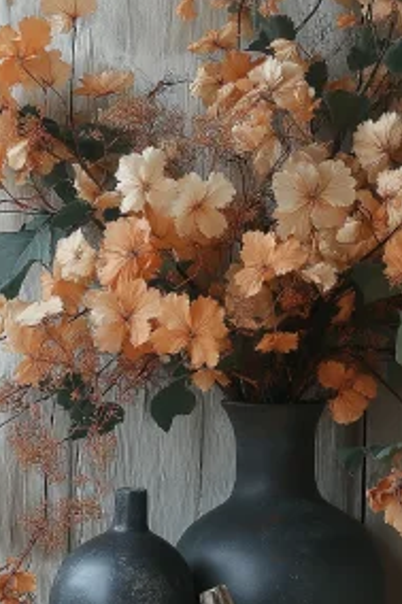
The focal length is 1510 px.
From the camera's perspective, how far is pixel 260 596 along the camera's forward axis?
1.40 m

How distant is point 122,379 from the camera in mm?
1478

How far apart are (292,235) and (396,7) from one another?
29cm

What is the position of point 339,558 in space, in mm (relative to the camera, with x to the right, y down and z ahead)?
(131, 243, 1416)

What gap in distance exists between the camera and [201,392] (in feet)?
5.16

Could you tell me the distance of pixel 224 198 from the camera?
1.33 meters

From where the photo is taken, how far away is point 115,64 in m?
1.57

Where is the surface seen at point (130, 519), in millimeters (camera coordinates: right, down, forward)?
(-67, 206, 1419)

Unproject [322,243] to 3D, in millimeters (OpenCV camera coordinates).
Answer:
(107, -52, 1343)

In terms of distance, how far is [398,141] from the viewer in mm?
1427

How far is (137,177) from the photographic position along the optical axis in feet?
4.30

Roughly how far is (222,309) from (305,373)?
16 centimetres

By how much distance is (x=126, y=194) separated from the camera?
4.34ft

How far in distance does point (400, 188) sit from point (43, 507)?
1.66 feet

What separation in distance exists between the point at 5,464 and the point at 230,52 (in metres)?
0.48

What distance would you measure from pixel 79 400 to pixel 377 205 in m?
0.34

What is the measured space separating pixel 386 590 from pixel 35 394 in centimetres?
41

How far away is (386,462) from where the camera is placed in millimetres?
1524
